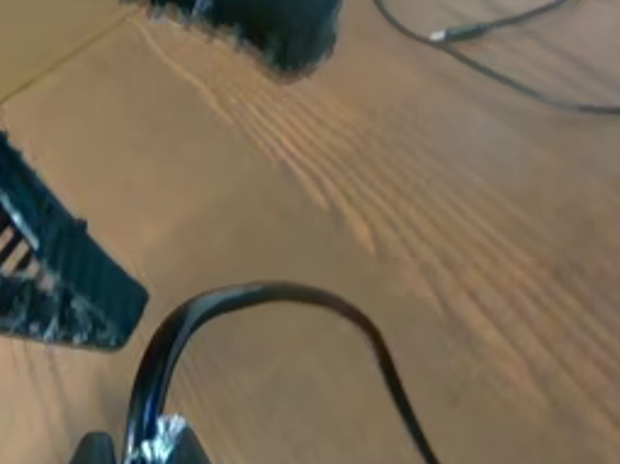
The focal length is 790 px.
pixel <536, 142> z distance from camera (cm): 61.9
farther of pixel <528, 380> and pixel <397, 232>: pixel <397, 232>
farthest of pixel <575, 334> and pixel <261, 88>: pixel <261, 88>
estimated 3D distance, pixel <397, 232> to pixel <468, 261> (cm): 5.8
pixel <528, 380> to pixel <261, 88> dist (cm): 38.1
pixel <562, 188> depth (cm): 58.3
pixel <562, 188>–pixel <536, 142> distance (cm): 5.0
